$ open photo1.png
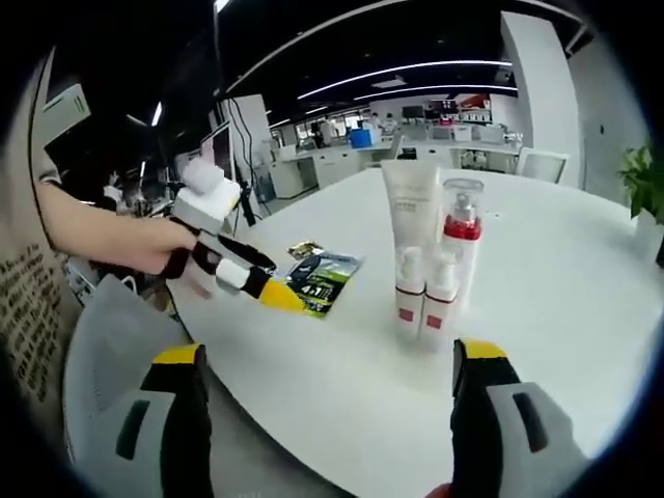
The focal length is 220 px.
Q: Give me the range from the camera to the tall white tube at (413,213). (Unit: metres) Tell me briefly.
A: Roughly 0.20 meters.
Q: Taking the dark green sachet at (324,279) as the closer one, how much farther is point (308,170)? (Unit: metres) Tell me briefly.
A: Roughly 3.32 meters.
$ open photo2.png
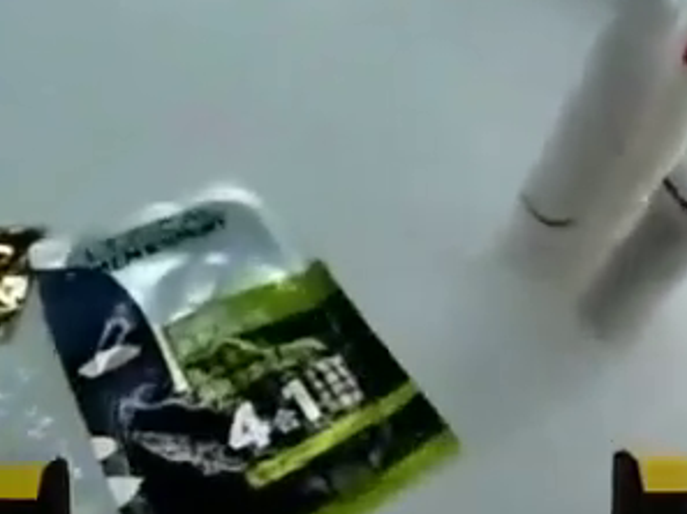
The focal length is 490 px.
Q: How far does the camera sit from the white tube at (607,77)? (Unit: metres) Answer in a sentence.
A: I'd estimate 0.16 meters.
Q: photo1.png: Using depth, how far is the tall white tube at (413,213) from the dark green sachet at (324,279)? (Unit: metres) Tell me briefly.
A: approx 0.21 meters
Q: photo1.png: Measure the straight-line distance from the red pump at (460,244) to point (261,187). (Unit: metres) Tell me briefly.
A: 4.03 meters or so.
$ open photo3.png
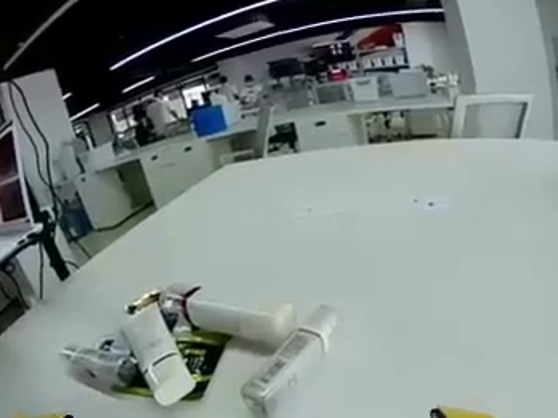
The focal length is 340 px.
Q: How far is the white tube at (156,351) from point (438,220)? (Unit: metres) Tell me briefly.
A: roughly 0.46 meters
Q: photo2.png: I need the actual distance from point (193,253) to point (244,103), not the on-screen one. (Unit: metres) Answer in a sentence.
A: My estimate is 0.12 meters.
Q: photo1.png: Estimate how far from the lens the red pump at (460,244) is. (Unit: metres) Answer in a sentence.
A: I'd say 0.18 meters.
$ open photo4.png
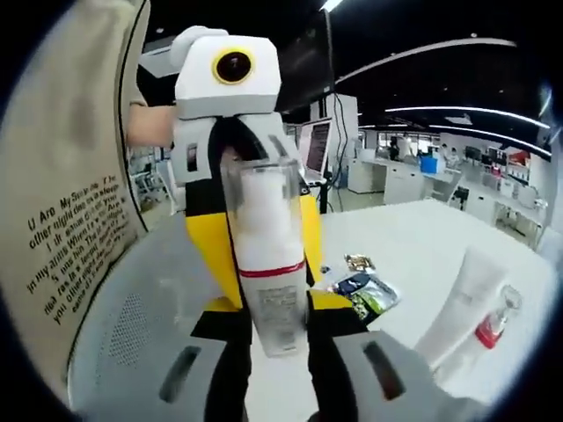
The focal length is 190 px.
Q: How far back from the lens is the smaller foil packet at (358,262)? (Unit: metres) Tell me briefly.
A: Depth: 0.41 meters.
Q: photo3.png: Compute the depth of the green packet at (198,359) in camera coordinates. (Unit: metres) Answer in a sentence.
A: Its depth is about 0.32 meters.
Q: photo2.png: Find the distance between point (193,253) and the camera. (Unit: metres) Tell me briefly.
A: Estimated at 0.21 meters.
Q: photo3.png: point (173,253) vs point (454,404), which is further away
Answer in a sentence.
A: My answer is point (173,253).
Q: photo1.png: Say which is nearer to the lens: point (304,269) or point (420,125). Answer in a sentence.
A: It's point (304,269).
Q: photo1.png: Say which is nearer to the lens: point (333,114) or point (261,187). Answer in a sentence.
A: Point (261,187) is nearer the lens.
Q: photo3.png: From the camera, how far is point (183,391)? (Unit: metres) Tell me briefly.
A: 0.26 meters, roughly.
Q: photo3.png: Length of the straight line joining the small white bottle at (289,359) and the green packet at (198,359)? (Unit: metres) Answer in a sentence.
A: It's about 0.11 meters.
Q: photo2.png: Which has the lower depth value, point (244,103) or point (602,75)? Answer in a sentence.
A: Point (602,75) sits closer.
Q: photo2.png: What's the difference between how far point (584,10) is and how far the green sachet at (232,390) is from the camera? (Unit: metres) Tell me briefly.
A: Approximately 0.39 meters.
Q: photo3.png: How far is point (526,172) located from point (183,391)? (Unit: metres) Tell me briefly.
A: 0.82 meters
